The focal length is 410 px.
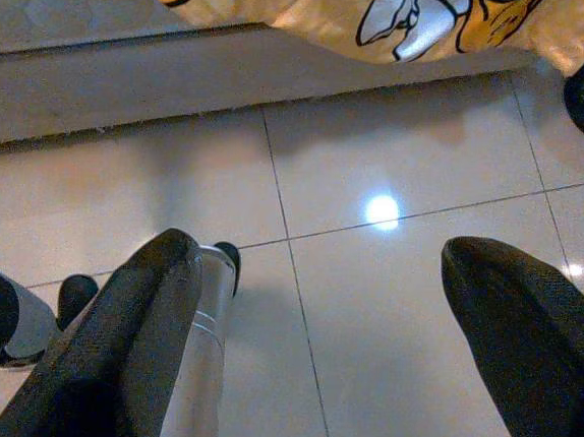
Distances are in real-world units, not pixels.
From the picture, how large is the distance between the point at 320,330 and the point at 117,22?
1.797 ft

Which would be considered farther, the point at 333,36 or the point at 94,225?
the point at 94,225

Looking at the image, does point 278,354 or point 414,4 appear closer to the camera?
point 414,4

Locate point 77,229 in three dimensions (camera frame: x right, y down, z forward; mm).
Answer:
(-362, 18, 692)

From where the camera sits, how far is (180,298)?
86 mm

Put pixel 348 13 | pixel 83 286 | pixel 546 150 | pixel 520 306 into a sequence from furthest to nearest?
pixel 546 150 > pixel 83 286 > pixel 348 13 > pixel 520 306

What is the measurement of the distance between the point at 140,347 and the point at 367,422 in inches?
28.90

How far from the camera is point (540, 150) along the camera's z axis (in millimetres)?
820

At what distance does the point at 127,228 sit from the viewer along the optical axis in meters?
0.70

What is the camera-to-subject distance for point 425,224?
2.497 ft

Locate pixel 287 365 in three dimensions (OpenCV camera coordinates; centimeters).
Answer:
(-0.8, 24.8, 69.6)

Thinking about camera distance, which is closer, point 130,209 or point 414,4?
point 414,4

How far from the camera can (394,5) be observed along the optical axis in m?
0.46

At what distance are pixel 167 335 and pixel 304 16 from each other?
440 millimetres

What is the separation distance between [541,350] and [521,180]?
0.85 metres

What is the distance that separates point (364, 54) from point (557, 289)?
52.3 centimetres

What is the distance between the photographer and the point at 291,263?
2.364 ft

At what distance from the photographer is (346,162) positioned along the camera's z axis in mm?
760

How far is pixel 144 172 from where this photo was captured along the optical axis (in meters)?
0.71

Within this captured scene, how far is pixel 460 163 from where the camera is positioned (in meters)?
0.79

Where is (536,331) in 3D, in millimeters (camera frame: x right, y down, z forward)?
(41, 19, 68)

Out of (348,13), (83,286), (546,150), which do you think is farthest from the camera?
(546,150)
